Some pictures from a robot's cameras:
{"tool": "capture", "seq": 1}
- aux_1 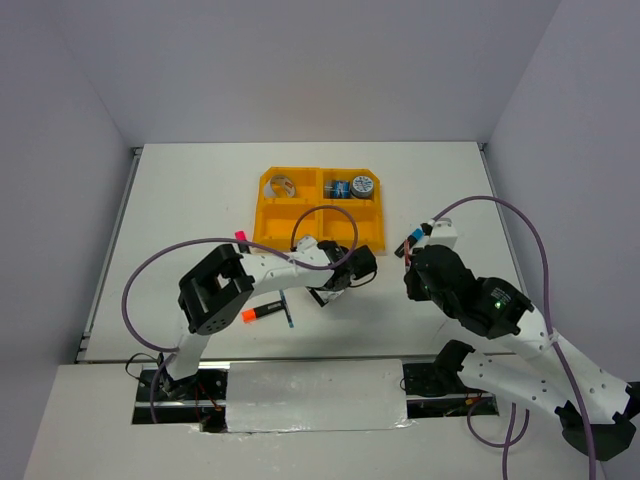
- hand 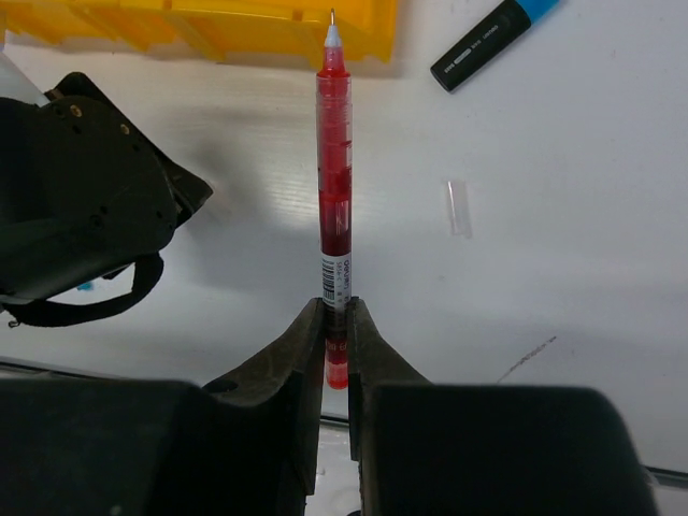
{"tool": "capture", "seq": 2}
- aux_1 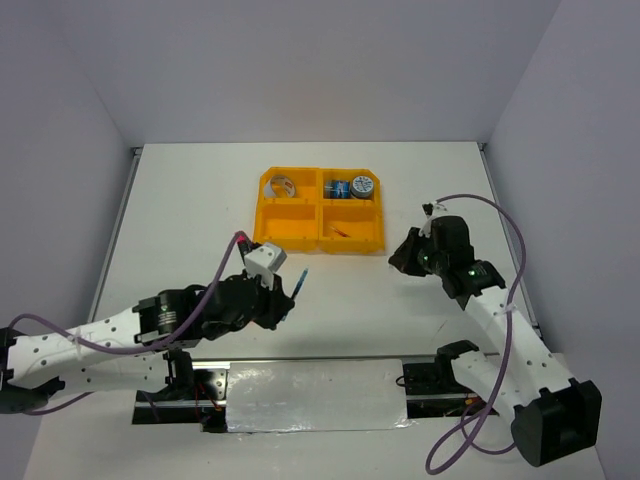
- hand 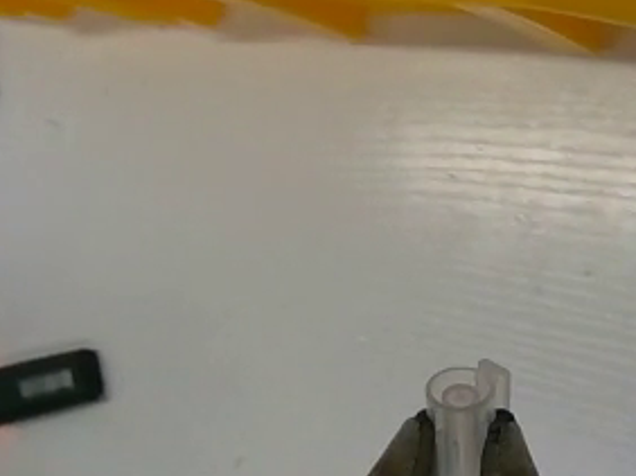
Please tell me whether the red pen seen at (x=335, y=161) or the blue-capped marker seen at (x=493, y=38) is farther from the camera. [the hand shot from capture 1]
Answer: The blue-capped marker.
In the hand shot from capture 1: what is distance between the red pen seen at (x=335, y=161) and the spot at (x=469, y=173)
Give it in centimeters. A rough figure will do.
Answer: Approximately 23 cm.
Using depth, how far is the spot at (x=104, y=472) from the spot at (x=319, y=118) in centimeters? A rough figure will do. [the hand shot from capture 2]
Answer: Approximately 19 cm.
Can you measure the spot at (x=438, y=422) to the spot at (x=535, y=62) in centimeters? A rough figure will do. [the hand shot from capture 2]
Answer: Approximately 18 cm.
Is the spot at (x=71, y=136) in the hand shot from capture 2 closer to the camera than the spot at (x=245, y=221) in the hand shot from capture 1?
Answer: No.
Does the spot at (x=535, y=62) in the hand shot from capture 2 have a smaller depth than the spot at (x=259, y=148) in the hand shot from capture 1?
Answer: Yes.
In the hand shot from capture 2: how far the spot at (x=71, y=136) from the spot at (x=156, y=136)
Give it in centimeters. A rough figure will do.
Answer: Approximately 5 cm.
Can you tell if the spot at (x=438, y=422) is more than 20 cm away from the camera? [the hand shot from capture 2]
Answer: No.
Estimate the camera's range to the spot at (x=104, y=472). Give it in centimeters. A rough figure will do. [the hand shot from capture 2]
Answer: Approximately 41 cm.
